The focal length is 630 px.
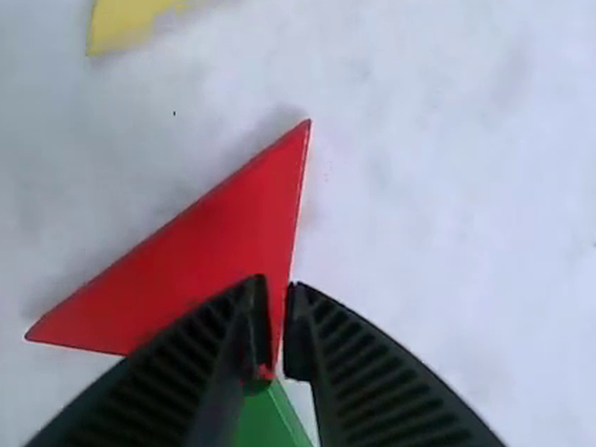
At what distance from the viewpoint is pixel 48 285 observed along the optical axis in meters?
0.17

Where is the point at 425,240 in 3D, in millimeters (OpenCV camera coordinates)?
(33, 4, 161)

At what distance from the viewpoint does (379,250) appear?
0.16 metres

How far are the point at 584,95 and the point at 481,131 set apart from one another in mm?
24

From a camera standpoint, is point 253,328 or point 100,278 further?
point 100,278

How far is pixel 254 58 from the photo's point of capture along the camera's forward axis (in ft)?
0.48

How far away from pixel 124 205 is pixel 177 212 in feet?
0.04

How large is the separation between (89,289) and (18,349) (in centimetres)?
3.3

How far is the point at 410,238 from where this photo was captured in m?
0.16

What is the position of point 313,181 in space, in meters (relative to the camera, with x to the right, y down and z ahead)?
(0.004, -0.011, 0.157)

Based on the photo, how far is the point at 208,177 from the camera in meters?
0.16

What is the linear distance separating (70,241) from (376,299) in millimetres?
82

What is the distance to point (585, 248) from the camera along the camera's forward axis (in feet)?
0.52

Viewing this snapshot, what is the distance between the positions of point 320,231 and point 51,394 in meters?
0.09

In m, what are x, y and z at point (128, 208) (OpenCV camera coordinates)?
(-0.044, -0.004, 0.163)

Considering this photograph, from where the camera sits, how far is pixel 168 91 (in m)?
0.15

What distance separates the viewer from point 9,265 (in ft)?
0.56

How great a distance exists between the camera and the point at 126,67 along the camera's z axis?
0.15 m

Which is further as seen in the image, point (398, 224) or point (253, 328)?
point (398, 224)

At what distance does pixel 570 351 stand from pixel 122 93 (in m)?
0.13

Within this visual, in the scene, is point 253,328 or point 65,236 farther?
point 65,236
